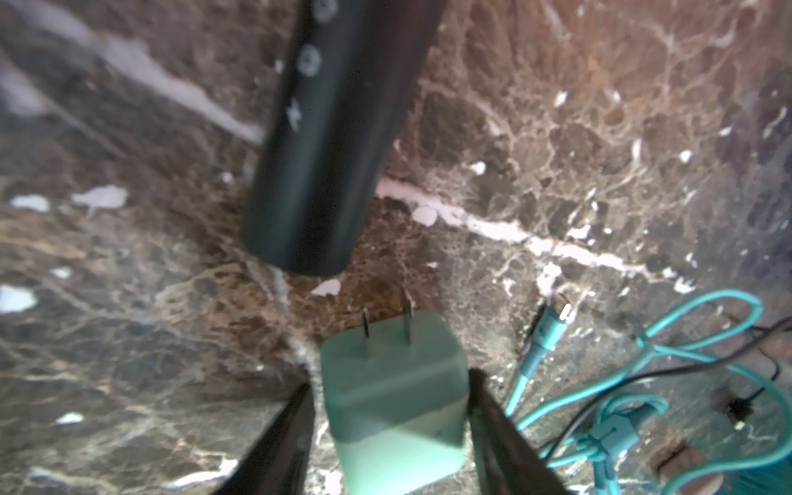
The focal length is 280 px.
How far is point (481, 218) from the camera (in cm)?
9.2
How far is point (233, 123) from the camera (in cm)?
6.1
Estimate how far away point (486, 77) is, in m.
0.07
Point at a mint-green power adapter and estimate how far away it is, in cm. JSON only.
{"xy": [413, 446], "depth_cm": 8.0}
